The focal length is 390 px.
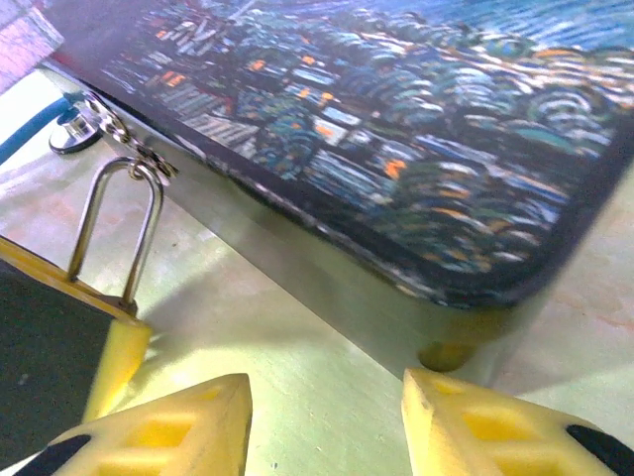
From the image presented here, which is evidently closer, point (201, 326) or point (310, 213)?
point (310, 213)

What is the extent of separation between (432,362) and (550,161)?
0.049 m

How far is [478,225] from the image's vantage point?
6.1 cm

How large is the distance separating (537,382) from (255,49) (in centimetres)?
12.6

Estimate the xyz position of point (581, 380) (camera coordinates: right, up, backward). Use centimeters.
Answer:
(7.8, -4.2, -11.3)

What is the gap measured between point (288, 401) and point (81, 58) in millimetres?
132

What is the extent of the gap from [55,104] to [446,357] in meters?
0.293

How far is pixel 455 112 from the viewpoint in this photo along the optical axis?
75 millimetres

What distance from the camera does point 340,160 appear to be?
2.94 inches

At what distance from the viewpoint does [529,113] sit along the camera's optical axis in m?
0.071

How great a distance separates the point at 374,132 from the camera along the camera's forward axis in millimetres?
77

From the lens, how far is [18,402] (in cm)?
9.9

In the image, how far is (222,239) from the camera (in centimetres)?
17.8

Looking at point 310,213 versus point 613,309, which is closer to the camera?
point 310,213

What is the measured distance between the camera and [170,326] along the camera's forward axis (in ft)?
0.529

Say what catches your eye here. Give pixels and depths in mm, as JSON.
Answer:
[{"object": "shackle", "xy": [113, 228], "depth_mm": 205}]

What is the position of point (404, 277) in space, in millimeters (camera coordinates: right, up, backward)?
(13, -6, -60)
